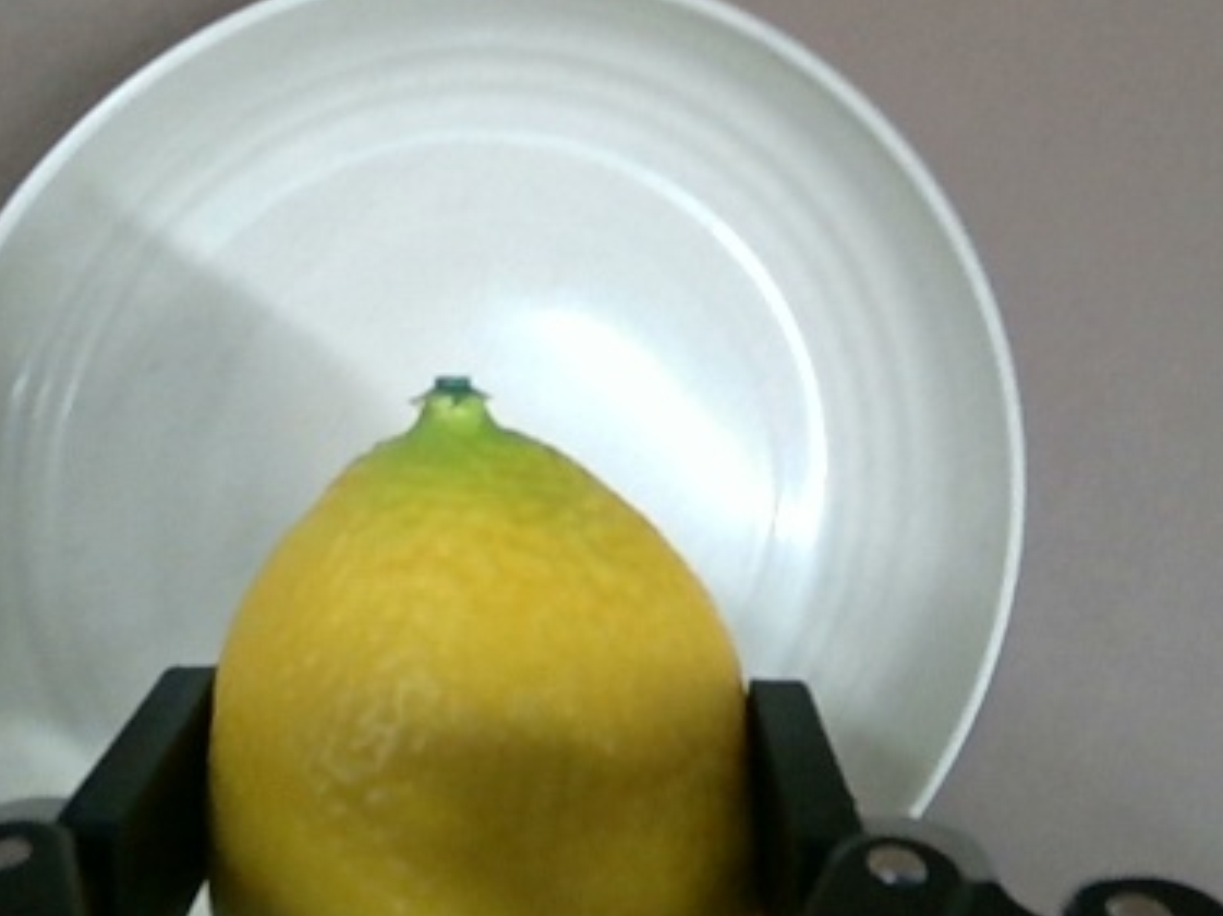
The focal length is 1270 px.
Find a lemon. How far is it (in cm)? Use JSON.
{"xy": [479, 740], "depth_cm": 11.9}
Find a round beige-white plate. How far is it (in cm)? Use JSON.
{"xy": [573, 184], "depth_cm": 23.7}
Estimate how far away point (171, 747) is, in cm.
13.5
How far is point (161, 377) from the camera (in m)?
0.222
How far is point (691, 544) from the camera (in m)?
0.250
